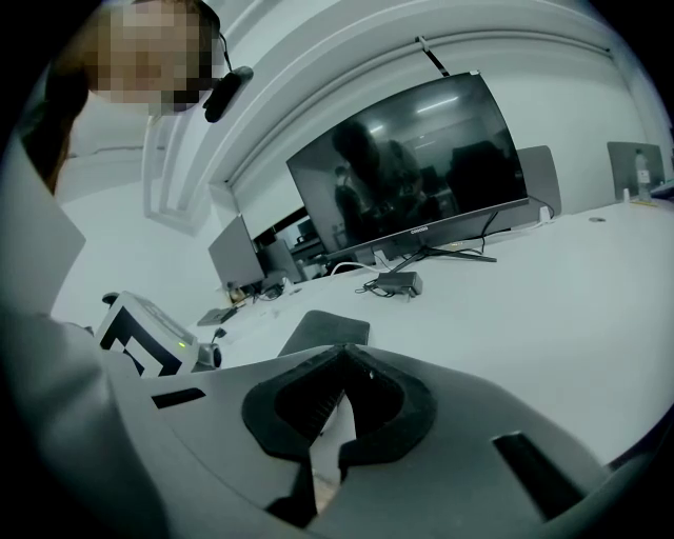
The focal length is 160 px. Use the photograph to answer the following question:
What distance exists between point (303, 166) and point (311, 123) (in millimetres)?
625

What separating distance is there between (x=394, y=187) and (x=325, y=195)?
0.196 metres

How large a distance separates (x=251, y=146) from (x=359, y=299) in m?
1.278

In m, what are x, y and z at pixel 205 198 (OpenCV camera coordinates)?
(-1.214, -0.622, 1.075)

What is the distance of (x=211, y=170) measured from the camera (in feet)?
3.049

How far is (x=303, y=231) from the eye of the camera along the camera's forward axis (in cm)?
113.5

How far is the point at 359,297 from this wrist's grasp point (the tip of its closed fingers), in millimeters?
309

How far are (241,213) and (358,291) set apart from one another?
1.337 meters

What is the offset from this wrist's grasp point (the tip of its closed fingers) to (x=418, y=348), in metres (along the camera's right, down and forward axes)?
(0.108, 0.056, 0.083)

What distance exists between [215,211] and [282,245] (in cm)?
89.2

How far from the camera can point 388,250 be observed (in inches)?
22.03

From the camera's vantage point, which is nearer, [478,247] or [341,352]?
[341,352]

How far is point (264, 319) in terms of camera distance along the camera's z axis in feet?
1.558

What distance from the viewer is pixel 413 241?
51.0 centimetres

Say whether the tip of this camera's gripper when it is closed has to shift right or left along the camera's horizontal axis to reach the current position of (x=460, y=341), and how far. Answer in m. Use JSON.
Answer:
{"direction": "right", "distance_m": 0.158}

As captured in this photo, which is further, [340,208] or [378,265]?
[378,265]

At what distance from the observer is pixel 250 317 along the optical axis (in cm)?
60.3

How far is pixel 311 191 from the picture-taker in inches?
17.88

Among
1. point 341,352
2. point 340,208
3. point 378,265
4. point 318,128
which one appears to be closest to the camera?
point 341,352

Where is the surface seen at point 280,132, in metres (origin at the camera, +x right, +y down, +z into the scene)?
(-0.414, -0.902, 0.815)

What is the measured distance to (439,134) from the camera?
0.876 ft

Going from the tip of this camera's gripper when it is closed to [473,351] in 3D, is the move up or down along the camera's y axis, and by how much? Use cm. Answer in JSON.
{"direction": "down", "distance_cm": 4.5}

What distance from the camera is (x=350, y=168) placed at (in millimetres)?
384

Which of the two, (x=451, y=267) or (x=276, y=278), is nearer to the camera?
(x=451, y=267)

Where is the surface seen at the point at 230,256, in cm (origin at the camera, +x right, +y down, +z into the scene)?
(-69.4, -7.6, 85.2)

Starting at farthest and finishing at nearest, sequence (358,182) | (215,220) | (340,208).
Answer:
(215,220) → (340,208) → (358,182)

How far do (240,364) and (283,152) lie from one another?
1146mm
